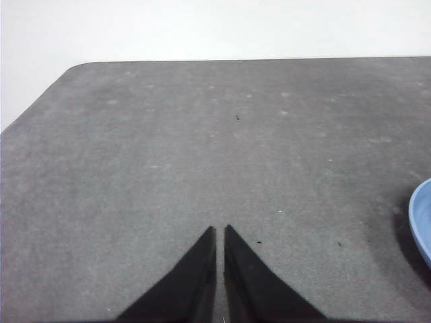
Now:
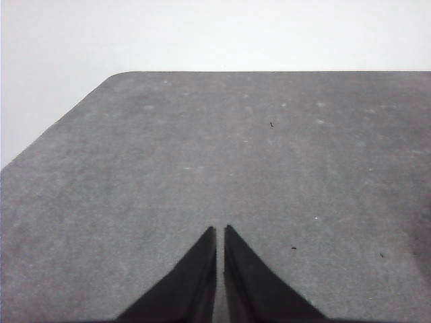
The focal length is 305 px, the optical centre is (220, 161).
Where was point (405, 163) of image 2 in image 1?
[361, 153]
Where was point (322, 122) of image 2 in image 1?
[286, 113]
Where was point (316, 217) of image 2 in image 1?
[280, 210]
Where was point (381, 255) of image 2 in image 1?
[339, 244]
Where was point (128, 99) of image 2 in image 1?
[90, 93]
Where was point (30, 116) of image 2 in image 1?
out of view
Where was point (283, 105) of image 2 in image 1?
[249, 96]
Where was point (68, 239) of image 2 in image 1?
[34, 249]
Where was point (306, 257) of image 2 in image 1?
[271, 250]
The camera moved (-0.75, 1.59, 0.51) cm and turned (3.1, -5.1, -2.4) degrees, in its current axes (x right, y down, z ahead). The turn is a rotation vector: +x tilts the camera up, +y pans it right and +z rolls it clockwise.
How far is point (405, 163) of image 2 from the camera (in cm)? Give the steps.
Same point in image 1: (361, 153)
Lens distortion: small
With the camera's turn undone = (361, 153) rotated by (-3.1, 5.1, 2.4) degrees = (395, 176)
Shift in y = 176 - 163 = 13 px
Pixels from centre = 176 - 161 = 15 px
Depth = (focal length · move down - pixels from centre · move ahead) / shift = (305 · 1.59 - 15 · 0.51) / 13 = (484.95 - 7.65) / 13 = 477.3 / 13 = 36.7 cm
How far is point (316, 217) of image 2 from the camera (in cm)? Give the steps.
Same point in image 1: (280, 210)
Lens distortion: small
With the camera's turn undone = (280, 210) rotated by (-3.1, 5.1, 2.4) degrees = (307, 232)
Shift in y = 232 - 217 = 15 px
Pixels from centre = 232 - 161 = 71 px
Depth = (focal length · move down - pixels from centre · move ahead) / shift = (305 · 1.59 - 71 · 0.51) / 15 = (484.95 - 36.21) / 15 = 448.74 / 15 = 29.9 cm
